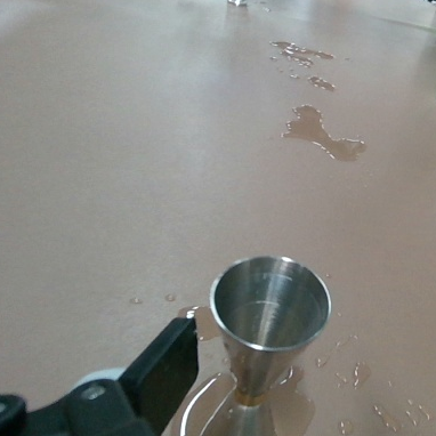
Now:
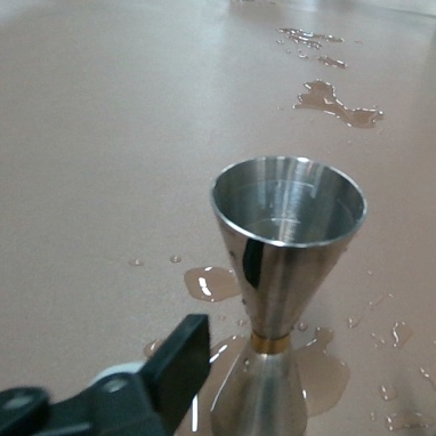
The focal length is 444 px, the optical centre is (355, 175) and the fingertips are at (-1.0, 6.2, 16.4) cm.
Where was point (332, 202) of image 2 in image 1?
[306, 294]
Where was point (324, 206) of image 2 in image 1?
[300, 296]
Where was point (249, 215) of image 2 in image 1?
[238, 299]
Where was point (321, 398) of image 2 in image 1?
[289, 433]
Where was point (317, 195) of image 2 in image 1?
[296, 287]
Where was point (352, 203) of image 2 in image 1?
[321, 301]
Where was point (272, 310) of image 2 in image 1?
[254, 378]
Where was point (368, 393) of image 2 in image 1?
[328, 428]
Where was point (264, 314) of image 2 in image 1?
[247, 379]
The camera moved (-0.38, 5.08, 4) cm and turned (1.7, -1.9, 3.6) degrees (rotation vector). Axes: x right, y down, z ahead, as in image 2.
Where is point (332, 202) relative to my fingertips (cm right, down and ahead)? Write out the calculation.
Same point in image 1: (306, 294)
Lens distortion: small
With the camera's turn undone = (306, 294) rotated by (-1.7, 1.9, -3.6) degrees = (329, 310)
Disparity in y = 310 - 202 = 108 px
Pixels from centre = 310 - 175 = 135 px
Depth = (focal length * move down - pixels from centre * move ahead) / disparity = (444 * 5.08 - 135 * 4) / 108 = (2255.52 - 540) / 108 = 1715.52 / 108 = 15.9 cm
Right of the camera = (x - centre x) * depth / focal length = (332 - 355) * 15.9 / 444 = -0.8 cm
Down from the camera = (y - centre y) * depth / focal length = (202 - 175) * 15.9 / 444 = 1.0 cm
Offset = (right, down, depth) - fingertips = (-0.8, 1.0, 15.9) - (-1.0, 6.2, 16.4) = (0.2, -5.2, -0.5) cm
Between the fingers? no
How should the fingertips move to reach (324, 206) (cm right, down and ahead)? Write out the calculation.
Same point in image 1: (300, 296)
Lens distortion: small
With the camera's turn undone = (300, 296) rotated by (-1.7, 1.9, -3.6) degrees = (323, 313)
Disparity in y = 313 - 206 = 107 px
Pixels from centre = 313 - 175 = 138 px
Depth = (focal length * move down - pixels from centre * move ahead) / disparity = (444 * 5.08 - 138 * 4) / 107 = (2255.52 - 552) / 107 = 1703.52 / 107 = 15.9 cm
Right of the camera = (x - centre x) * depth / focal length = (324 - 355) * 15.9 / 444 = -1.1 cm
Down from the camera = (y - centre y) * depth / focal length = (206 - 175) * 15.9 / 444 = 1.1 cm
Offset = (right, down, depth) - fingertips = (-1.1, 1.1, 15.9) - (-1.0, 6.2, 16.4) = (-0.1, -5.1, -0.5) cm
Between the fingers? no
